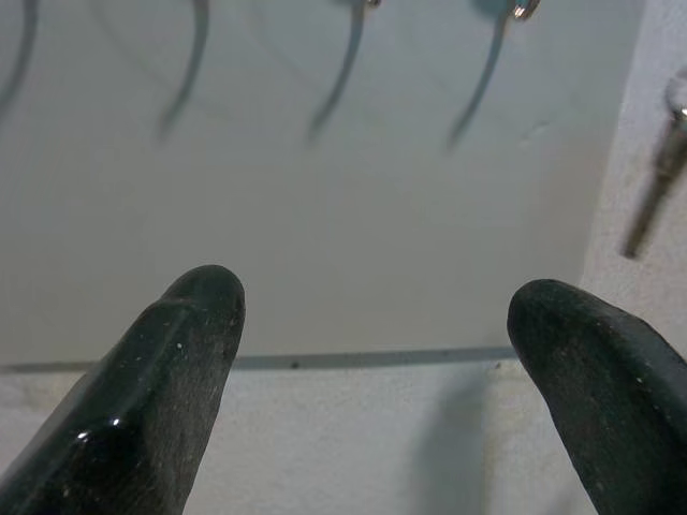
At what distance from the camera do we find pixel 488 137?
0.20 metres

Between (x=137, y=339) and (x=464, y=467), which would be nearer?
(x=137, y=339)

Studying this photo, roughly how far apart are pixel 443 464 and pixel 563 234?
166 millimetres

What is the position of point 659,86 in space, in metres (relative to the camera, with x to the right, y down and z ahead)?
(0.150, -0.085, 0.211)

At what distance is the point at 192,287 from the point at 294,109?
12.9 cm

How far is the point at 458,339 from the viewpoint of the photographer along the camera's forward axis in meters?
0.25

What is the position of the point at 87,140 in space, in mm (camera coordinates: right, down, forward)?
(-114, -53, 188)

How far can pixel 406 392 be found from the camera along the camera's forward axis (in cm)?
26.3

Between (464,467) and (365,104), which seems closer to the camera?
(365,104)

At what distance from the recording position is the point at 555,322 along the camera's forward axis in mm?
83

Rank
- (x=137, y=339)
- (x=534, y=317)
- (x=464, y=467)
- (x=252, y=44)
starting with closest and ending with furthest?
(x=137, y=339), (x=534, y=317), (x=252, y=44), (x=464, y=467)

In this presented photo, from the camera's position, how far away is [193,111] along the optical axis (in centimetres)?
18.9

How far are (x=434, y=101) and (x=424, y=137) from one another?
0.054ft

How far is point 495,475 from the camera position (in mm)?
297

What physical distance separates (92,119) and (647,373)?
211mm

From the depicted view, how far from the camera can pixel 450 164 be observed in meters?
0.21

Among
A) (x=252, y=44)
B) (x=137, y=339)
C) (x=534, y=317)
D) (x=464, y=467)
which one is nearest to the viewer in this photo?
(x=137, y=339)

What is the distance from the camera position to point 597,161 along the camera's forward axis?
21.8cm

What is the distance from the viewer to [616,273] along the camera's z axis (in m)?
0.25

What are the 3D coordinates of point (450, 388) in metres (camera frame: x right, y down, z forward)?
(0.062, 0.078, 0.266)

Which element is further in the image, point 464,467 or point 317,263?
point 464,467

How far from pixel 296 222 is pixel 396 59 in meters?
0.09

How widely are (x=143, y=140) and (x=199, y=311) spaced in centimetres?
14.6
